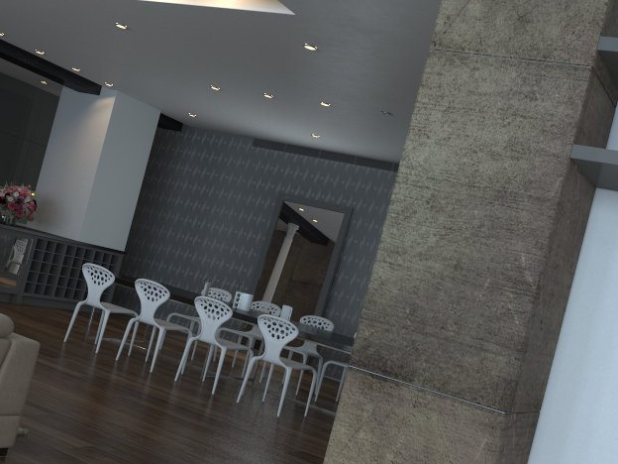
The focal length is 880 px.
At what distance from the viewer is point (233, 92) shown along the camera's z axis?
978cm

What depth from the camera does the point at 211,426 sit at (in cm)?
639

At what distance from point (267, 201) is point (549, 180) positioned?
10.2m

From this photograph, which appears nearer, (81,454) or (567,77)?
(567,77)

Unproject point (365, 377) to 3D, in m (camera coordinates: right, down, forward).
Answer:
(0.17, 0.44, 2.64)

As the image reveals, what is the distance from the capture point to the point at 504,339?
2457mm

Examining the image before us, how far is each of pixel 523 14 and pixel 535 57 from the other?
0.14 metres

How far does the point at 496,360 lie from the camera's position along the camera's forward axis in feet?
8.07

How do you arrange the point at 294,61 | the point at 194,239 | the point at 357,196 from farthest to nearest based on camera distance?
the point at 194,239 > the point at 357,196 > the point at 294,61

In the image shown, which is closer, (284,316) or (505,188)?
(505,188)

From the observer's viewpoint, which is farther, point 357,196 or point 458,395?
point 357,196

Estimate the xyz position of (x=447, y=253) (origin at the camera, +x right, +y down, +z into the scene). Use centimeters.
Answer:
(41, 6, 258)

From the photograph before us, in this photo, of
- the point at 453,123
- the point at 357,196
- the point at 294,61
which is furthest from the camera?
the point at 357,196

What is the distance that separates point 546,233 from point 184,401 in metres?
5.20

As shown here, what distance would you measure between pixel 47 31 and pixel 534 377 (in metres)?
7.72

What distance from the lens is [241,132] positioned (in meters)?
12.6

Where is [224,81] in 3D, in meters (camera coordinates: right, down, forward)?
(-0.89, -1.57, 9.30)

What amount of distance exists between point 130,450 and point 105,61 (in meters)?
5.93

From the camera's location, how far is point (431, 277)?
2594 mm

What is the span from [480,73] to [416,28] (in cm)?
331

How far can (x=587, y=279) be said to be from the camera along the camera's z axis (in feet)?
9.09

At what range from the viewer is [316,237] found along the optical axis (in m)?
12.0

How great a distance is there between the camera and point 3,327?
4180 millimetres
